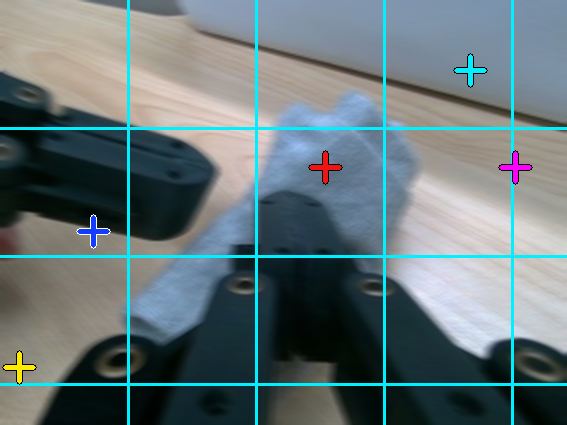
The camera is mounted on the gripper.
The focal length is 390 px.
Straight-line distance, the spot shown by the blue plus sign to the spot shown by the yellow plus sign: two inches.
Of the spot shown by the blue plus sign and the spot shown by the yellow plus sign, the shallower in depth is the spot shown by the yellow plus sign.
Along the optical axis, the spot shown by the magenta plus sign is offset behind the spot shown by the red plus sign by two inches.
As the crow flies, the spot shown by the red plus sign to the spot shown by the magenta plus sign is three inches.
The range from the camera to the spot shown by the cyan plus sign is six inches.
